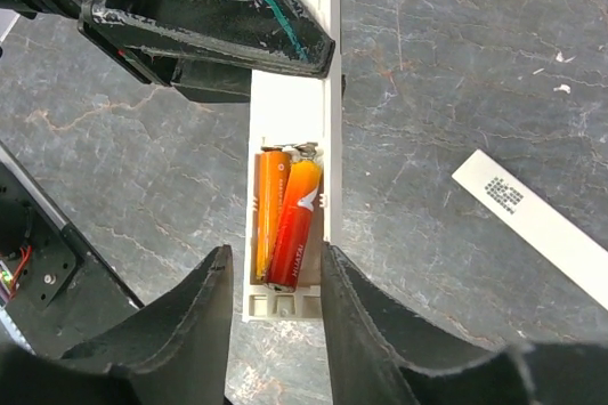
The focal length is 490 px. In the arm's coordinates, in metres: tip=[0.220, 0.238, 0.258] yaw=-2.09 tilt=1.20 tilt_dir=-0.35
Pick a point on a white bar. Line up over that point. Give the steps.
White bar: at (607, 280)
Where the gripper would land: (285, 258)
Offset right in the image ≈ 0.128 m
Offset up in the image ≈ 0.011 m, after correcting for the viewing angle (in raw pixels, the point is below the landing spot)
Image right, in the arm's axes = (cos(yaw), sin(yaw)) = (cos(-2.09), sin(-2.09)) = (-0.496, -0.868)
Image up, in the arm's axes = (-sin(yaw), cos(yaw)) = (0.868, -0.496)
Move = offset right × image right + offset up × image up = 0.128 × (-0.496, -0.868) + 0.011 × (0.868, -0.496) = (-0.054, -0.117) m
Target = tip + move = (0.220, 0.238) + (-0.054, -0.117) = (0.166, 0.121) m
Length of the move = √((-0.054)² + (-0.117)²) = 0.129 m
Lined up before moving (within 0.02 m)? 0.129 ≥ 0.02, so no
